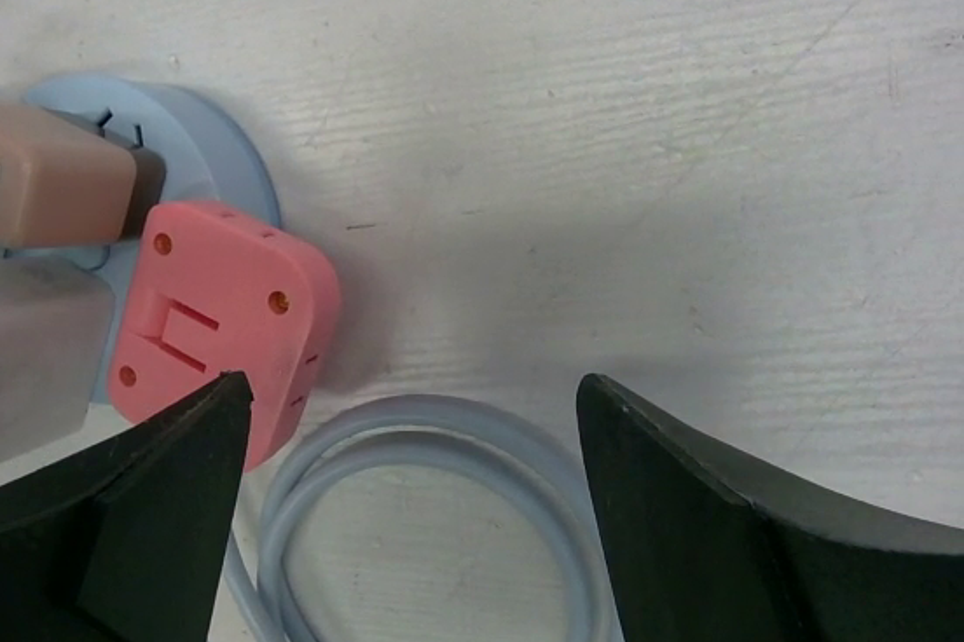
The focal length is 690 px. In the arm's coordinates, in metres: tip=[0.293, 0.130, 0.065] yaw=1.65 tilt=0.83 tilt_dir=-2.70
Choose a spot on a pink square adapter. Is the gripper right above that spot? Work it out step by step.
Pink square adapter: at (233, 293)
Going straight down, the gripper lands at: (481, 350)
Offset right in the image: about -0.051 m
Offset up in the image: about 0.019 m
Image right, in the arm's axes = (cos(yaw), sin(yaw)) = (cos(1.65), sin(1.65)) = (-0.079, 0.997)
Image up, in the arm's axes = (-sin(yaw), cos(yaw)) = (-0.997, -0.079)
Move = offset right * image right + offset up * image up = -0.051 * (-0.079, 0.997) + 0.019 * (-0.997, -0.079) = (-0.015, -0.052) m
New position = tip + move = (0.293, 0.130) + (-0.015, -0.052) = (0.278, 0.078) m
Distance to move = sqrt((-0.015)^2 + (-0.052)^2) = 0.054 m
Lined up (within 0.02 m)? 0.054 >= 0.02, so no
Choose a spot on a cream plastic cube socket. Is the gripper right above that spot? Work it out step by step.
Cream plastic cube socket: at (18, 320)
Going straight down, the gripper lands at: (481, 350)
Offset right in the image: about -0.101 m
Offset up in the image: about 0.012 m
Image right, in the arm's axes = (cos(yaw), sin(yaw)) = (cos(1.65), sin(1.65)) = (-0.079, 0.997)
Image up, in the arm's axes = (-sin(yaw), cos(yaw)) = (-0.997, -0.079)
Move = offset right * image right + offset up * image up = -0.101 * (-0.079, 0.997) + 0.012 * (-0.997, -0.079) = (-0.004, -0.102) m
New position = tip + move = (0.293, 0.130) + (-0.004, -0.102) = (0.289, 0.028) m
Distance to move = sqrt((-0.004)^2 + (-0.102)^2) = 0.102 m
Lined up (within 0.02 m)? 0.102 >= 0.02, so no
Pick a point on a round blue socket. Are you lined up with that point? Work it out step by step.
Round blue socket: at (213, 163)
Going straight down, the gripper lands at: (481, 350)
Offset right in the image: about -0.069 m
Offset up in the image: about 0.054 m
Image right, in the arm's axes = (cos(yaw), sin(yaw)) = (cos(1.65), sin(1.65)) = (-0.079, 0.997)
Image up, in the arm's axes = (-sin(yaw), cos(yaw)) = (-0.997, -0.079)
Move = offset right * image right + offset up * image up = -0.069 * (-0.079, 0.997) + 0.054 * (-0.997, -0.079) = (-0.048, -0.073) m
New position = tip + move = (0.293, 0.130) + (-0.048, -0.073) = (0.245, 0.057) m
Distance to move = sqrt((-0.048)^2 + (-0.073)^2) = 0.087 m
Lined up (within 0.02 m)? 0.087 >= 0.02, so no
